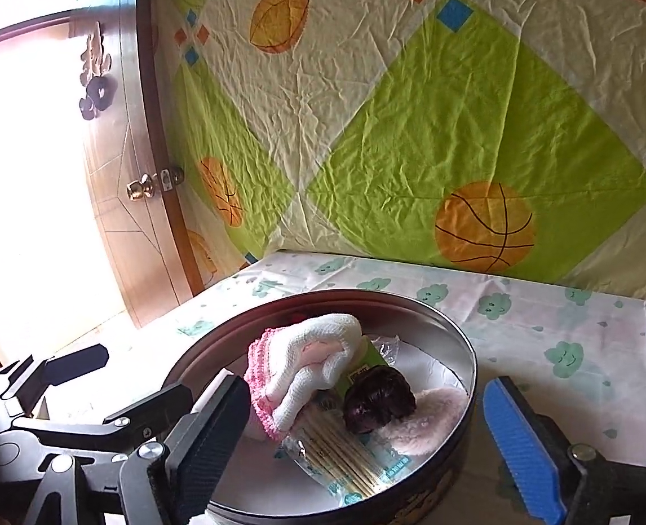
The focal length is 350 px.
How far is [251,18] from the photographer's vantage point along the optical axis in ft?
1.657

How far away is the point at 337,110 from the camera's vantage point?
19.18 inches

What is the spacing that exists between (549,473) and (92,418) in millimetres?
461

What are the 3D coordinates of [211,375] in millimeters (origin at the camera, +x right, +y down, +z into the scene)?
(-122, 118, 344)

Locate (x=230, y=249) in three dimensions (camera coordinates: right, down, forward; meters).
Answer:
(-0.237, -0.035, 0.862)

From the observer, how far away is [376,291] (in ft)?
1.171

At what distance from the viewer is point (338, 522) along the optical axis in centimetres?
14.7

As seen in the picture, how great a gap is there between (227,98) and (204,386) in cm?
53.9

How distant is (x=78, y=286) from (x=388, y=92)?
2.544 m

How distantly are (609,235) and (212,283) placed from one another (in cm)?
95.0

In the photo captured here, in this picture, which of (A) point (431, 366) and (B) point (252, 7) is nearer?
(A) point (431, 366)

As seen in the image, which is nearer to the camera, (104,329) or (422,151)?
(422,151)

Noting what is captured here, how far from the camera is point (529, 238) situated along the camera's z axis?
0.400m

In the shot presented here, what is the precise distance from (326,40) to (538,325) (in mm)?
492

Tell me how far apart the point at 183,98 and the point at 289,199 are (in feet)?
1.276

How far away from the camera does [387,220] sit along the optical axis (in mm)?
524

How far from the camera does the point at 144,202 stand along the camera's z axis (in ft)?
2.879

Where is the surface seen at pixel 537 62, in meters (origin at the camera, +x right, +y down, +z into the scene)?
(0.235, -0.238, 0.292)

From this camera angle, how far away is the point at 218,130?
66.7 centimetres

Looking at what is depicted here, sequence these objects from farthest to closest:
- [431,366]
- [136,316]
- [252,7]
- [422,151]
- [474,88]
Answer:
[136,316] → [252,7] → [422,151] → [474,88] → [431,366]

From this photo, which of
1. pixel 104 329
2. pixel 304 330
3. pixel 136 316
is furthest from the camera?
pixel 104 329

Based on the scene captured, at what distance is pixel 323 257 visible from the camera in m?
0.665

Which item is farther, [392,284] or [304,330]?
[392,284]
